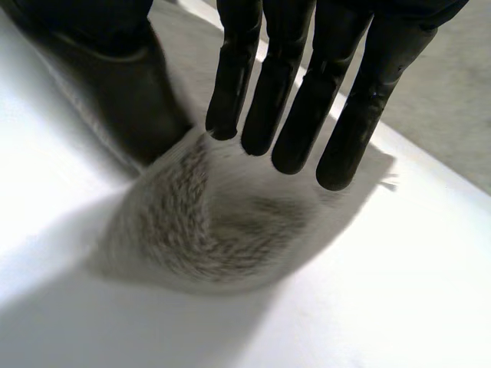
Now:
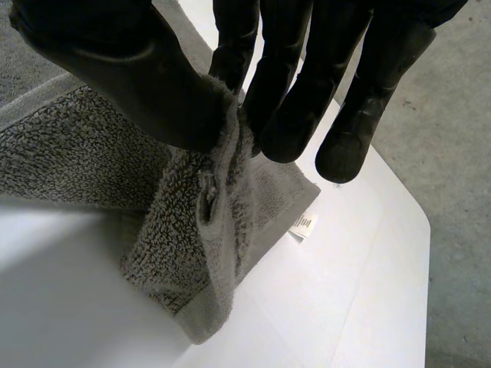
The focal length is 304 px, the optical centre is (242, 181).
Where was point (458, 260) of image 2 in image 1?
out of view
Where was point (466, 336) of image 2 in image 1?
out of view
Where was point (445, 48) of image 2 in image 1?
out of view
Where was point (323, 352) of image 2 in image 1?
out of view
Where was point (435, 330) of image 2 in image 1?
out of view
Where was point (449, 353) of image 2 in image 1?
out of view
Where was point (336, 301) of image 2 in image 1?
out of view
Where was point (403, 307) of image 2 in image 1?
out of view
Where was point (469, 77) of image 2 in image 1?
out of view
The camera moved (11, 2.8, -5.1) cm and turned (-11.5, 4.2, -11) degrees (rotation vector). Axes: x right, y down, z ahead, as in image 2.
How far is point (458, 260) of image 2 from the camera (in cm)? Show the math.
In image 1: out of view, so can't triangulate
Depth: about 67.0 cm
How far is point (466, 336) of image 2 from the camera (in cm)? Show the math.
In image 1: out of view, so can't triangulate
Depth: about 72.1 cm
